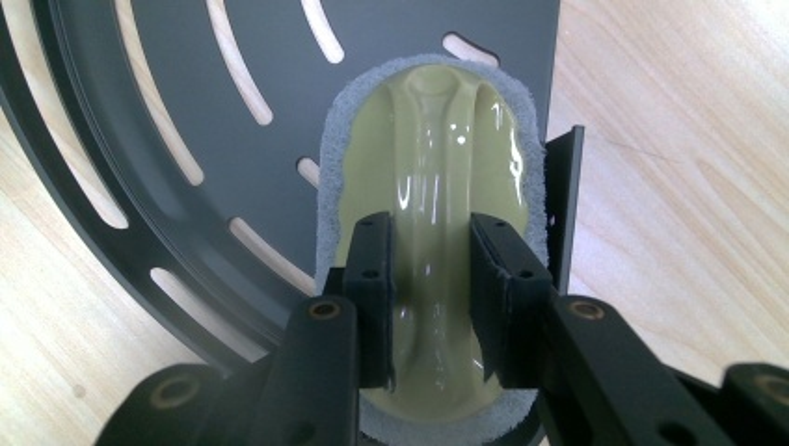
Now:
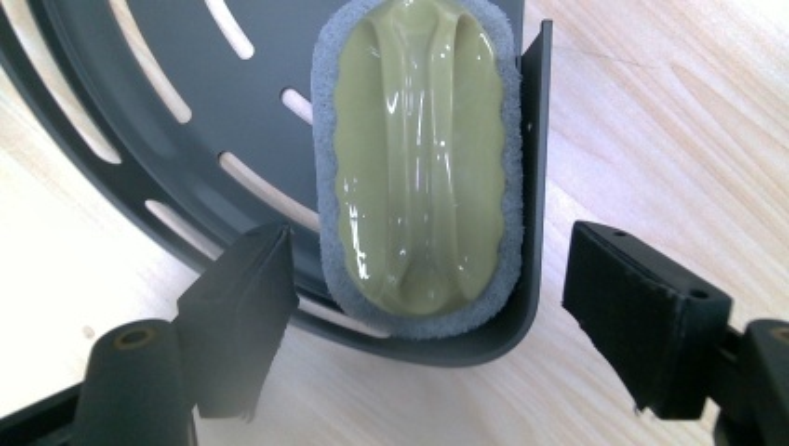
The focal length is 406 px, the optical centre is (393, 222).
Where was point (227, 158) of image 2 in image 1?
[238, 224]
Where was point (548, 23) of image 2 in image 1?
[580, 128]
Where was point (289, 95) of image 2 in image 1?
[305, 164]
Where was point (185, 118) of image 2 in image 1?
[197, 180]
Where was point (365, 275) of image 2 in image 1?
hidden
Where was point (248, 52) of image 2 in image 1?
[266, 119]
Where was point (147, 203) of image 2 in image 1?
[153, 272]
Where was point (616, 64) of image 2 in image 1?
[641, 155]
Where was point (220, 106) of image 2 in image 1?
[234, 171]
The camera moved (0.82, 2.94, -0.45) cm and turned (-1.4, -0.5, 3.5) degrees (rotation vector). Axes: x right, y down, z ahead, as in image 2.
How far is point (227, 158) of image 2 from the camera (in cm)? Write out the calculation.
In image 1: (238, 224)
Lens distortion: small
With the camera's turn undone = (238, 224) rotated by (1.4, 0.5, -3.5) degrees = (242, 223)
Shift in y = 223 - 158 = 65 px
Pixels from centre = 223 - 222 = 1 px
Depth = (focal length * move down - pixels from centre * move ahead) / shift = (406 * 2.94 - 1 * (-0.45)) / 65 = (1193.64 - (-0.45)) / 65 = 1194.09 / 65 = 18.4 cm
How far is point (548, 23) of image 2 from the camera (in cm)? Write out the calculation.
In image 1: (580, 128)
Lens distortion: small
With the camera's turn undone = (580, 128) rotated by (1.4, 0.5, -3.5) degrees = (579, 106)
Shift in y = 106 - 23 = 83 px
Pixels from centre = 106 - 222 = -116 px
Depth = (focal length * move down - pixels from centre * move ahead) / shift = (406 * 2.94 - (-116) * (-0.45)) / 83 = (1193.64 - 52.2) / 83 = 1141.44 / 83 = 13.8 cm
